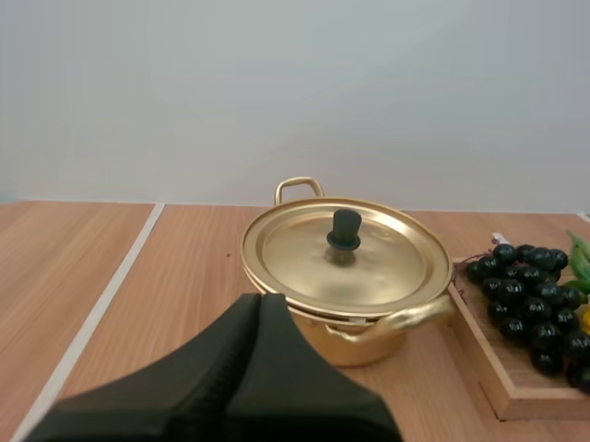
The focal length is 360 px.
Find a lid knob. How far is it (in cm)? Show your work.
Location: (343, 238)
Edges: (343, 249), (346, 209)
Size in pixels = sqrt((346 - 343)^2 + (249 - 209)^2) = 40 px
Actual size ≈ 3.5 cm
Distance from the camera = focal length * actual size / size in pixels = 360 * 3.5 / 40 = 31.5 cm
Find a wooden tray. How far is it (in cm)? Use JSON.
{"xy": [519, 393], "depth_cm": 24.6}
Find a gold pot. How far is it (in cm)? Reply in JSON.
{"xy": [361, 272], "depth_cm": 29.0}
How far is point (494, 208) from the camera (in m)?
0.528
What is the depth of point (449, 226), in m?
0.519
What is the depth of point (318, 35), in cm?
40.0
